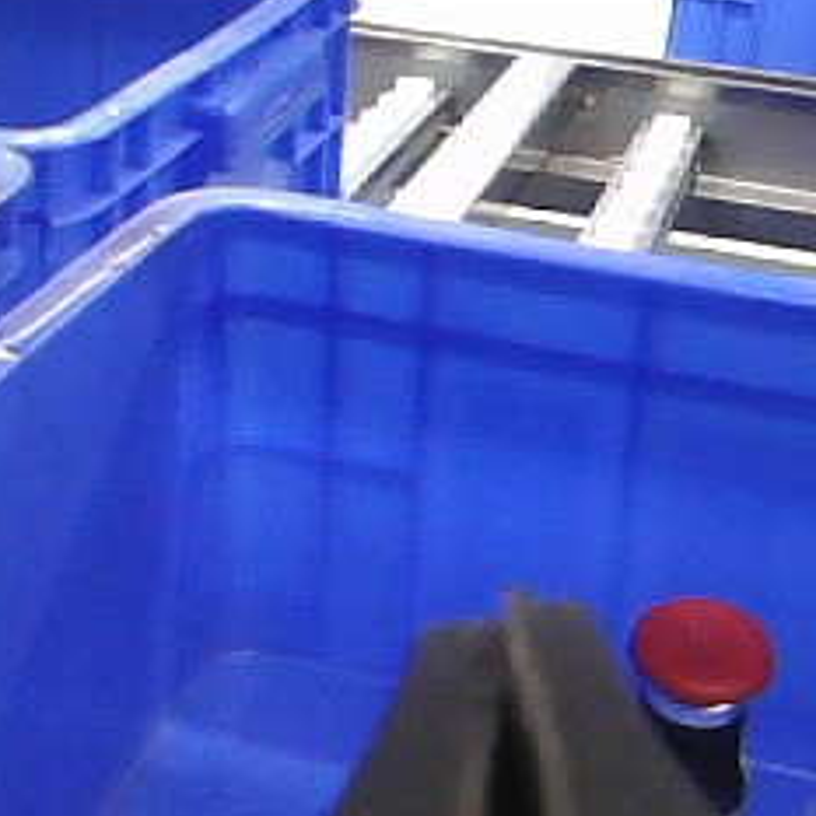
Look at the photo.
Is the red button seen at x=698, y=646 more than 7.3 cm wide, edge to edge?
no
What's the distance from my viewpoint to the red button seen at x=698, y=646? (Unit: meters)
0.437 m
